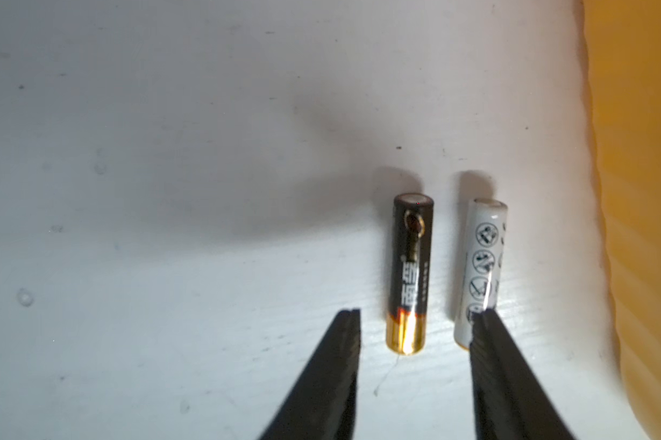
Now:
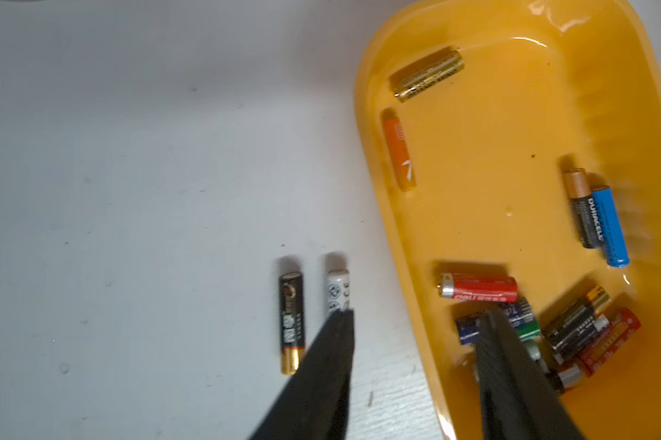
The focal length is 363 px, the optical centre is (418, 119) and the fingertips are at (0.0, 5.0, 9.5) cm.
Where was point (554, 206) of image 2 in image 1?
out of view
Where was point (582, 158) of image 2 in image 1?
out of view
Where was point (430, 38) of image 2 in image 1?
out of view
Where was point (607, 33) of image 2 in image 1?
out of view
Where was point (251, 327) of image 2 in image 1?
[333, 273]
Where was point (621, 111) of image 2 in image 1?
out of view
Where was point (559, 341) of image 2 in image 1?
out of view
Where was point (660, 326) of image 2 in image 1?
out of view
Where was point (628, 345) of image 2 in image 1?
out of view
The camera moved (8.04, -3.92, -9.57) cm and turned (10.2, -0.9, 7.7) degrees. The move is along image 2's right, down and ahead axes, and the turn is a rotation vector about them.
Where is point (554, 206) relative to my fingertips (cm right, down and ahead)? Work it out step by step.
Same point in image 1: out of view, so can't triangulate
Depth ≈ 24.5 cm
Right of the camera ≈ 9.2 cm
Down from the camera ≈ 5.5 cm
Offset = (right, down, depth) - fingertips = (9.2, 5.5, 24.5) - (0.0, 5.0, 9.5) = (9.2, 0.5, 15.0) cm
Between the fingers? no
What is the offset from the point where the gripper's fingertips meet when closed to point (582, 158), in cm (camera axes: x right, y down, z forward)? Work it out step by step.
Same point in image 1: out of view, so can't triangulate
Depth ≈ 25.1 cm
Right of the camera ≈ 11.3 cm
Down from the camera ≈ 2.5 cm
Offset = (right, down, depth) - fingertips = (11.3, 2.5, 25.1) - (0.0, 5.0, 9.5) = (11.3, -2.5, 15.6) cm
Between the fingers? no
